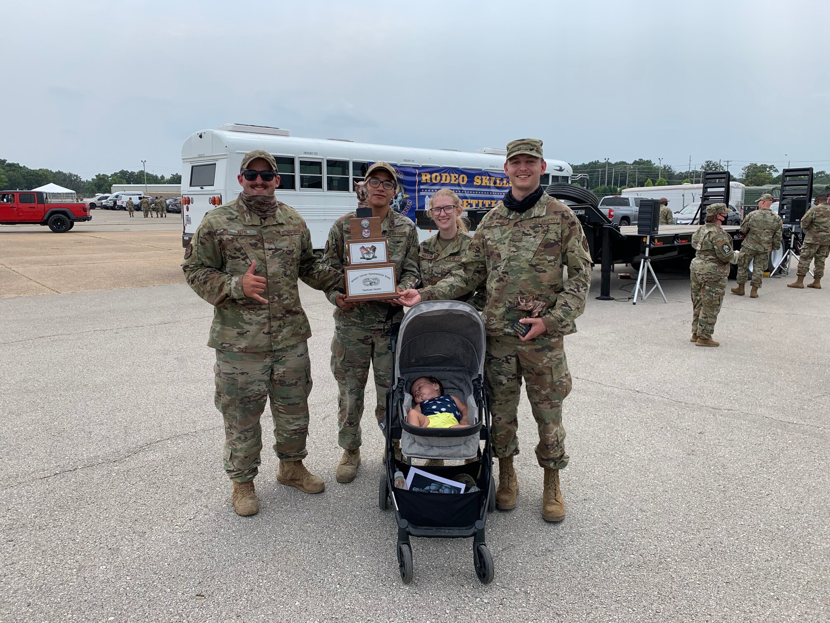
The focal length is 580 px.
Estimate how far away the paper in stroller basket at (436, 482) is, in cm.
298.8
